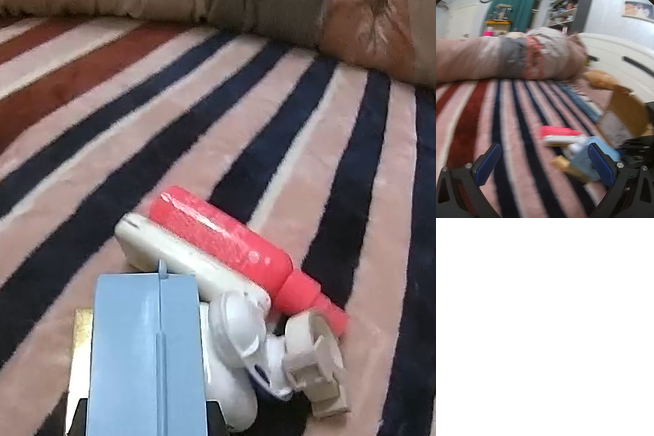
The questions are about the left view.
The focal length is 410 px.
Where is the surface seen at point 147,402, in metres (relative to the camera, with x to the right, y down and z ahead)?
(-0.016, 0.042, 0.086)

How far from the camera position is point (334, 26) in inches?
18.85

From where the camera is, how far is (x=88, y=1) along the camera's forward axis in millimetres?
525

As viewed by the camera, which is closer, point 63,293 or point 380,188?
point 63,293

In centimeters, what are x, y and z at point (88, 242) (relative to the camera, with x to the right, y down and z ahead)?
(-7.4, 1.3, 22.7)

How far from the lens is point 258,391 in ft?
0.52

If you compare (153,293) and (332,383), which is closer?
(153,293)

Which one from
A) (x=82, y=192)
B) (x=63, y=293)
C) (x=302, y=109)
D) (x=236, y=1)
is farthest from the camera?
(x=236, y=1)

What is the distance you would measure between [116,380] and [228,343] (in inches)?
2.58

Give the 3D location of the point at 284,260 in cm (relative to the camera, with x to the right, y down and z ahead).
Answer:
(3.3, 2.0, 20.4)

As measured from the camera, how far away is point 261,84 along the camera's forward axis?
1.376 ft

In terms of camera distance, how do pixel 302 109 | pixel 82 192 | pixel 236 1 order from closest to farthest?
pixel 82 192, pixel 302 109, pixel 236 1

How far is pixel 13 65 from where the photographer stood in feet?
1.40

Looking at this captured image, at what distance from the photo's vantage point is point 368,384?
7.16 inches

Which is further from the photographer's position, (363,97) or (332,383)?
(363,97)

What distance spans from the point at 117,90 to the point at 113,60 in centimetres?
8.6

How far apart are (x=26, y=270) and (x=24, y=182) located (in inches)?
3.27

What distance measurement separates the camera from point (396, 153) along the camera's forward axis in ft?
1.16

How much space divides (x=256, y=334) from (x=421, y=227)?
0.622 feet

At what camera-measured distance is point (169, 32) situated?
0.52m

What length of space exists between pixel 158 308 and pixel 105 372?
2.2 centimetres

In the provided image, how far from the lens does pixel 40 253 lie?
0.22 meters

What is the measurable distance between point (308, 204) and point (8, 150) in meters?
0.23
